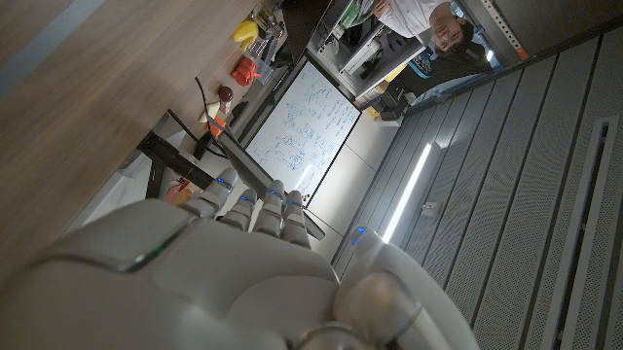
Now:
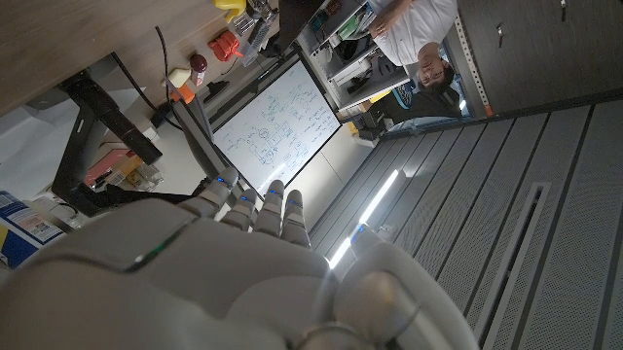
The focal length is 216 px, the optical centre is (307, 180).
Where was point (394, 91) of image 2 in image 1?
[410, 64]
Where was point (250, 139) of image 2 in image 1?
[277, 149]
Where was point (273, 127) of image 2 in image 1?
[295, 132]
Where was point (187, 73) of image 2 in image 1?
[217, 105]
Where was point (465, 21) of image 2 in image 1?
out of view
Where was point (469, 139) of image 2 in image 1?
[505, 90]
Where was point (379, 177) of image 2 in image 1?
[411, 155]
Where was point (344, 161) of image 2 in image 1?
[371, 148]
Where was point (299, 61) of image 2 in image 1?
[307, 62]
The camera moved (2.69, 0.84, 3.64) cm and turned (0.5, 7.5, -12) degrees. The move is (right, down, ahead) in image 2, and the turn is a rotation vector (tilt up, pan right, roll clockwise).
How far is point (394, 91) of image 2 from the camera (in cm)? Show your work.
In image 1: (410, 64)
Lens distortion: small, but non-square pixels can throw off triangulation
Depth by eye ≈ 194.8 cm
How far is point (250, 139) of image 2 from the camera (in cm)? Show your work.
In image 1: (277, 149)
Lens distortion: small
Corrected for the turn = (277, 149) rotated by (-0.5, -7.5, 12) degrees = (255, 141)
Parallax in x = 255 − 250 = 5 px, too small to triangulate
Depth by eye ≈ 192.7 cm
